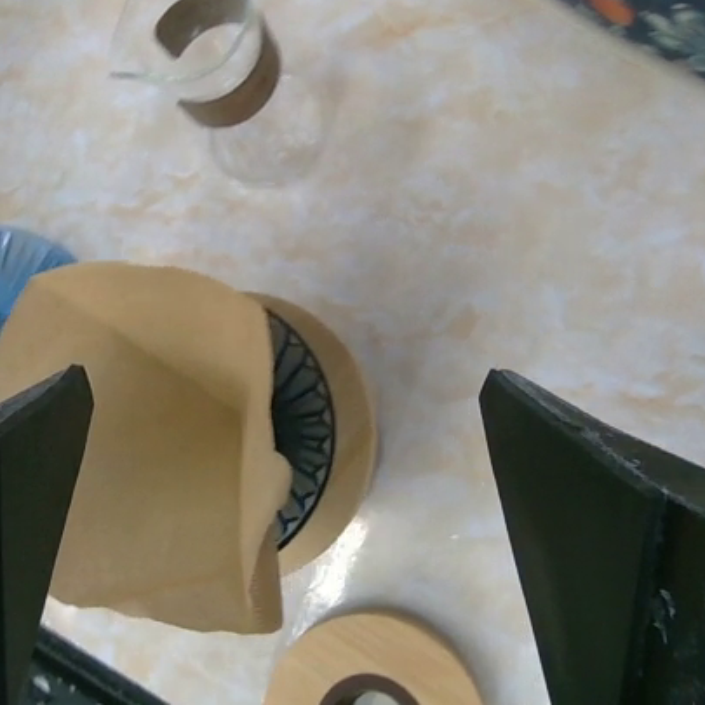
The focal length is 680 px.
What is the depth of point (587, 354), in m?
0.385
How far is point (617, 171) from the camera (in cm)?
40.1
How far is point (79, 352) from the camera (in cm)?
22.5
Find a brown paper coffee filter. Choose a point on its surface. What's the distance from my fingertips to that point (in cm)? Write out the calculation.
Where the fingertips would meet: at (285, 385), depth ≈ 14.9 cm
Brown paper coffee filter: at (169, 540), depth ≈ 18.7 cm
Forward = object depth - fingertip depth = 18.7 - 14.9 = 3.8 cm
Right of the fingertips ≈ -3.3 cm
Down from the fingertips ≈ 4.8 cm
Straight-line distance = sqrt(forward^2 + right^2 + down^2) = sqrt(3.8^2 + (-3.3)^2 + 4.8^2) = 7.0 cm
